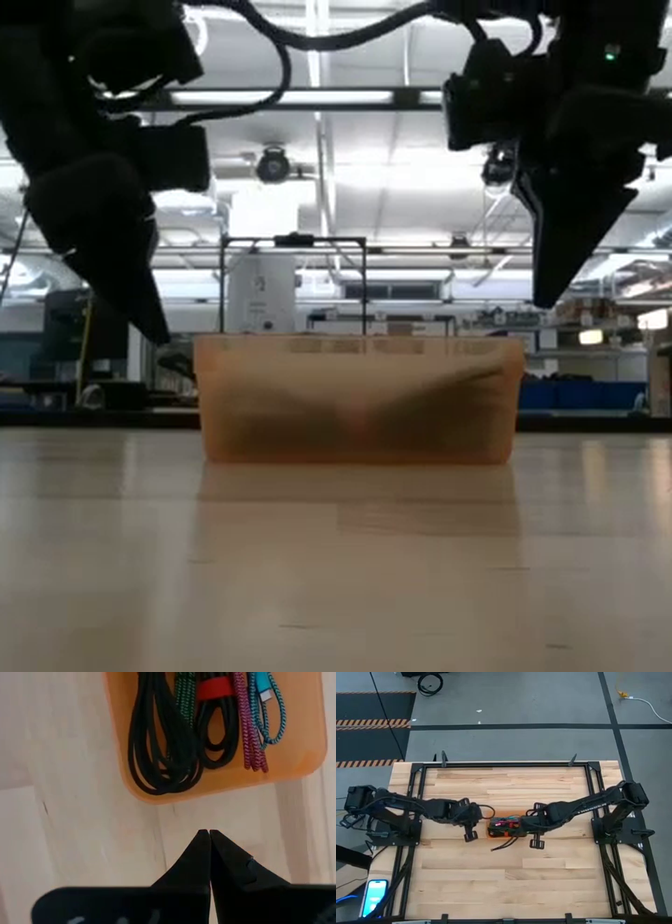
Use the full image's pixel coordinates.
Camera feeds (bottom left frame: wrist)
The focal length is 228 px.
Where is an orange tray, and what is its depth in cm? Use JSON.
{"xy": [302, 749], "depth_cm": 21.2}
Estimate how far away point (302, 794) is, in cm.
21.7
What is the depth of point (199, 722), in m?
0.171
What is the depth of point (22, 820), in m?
0.176
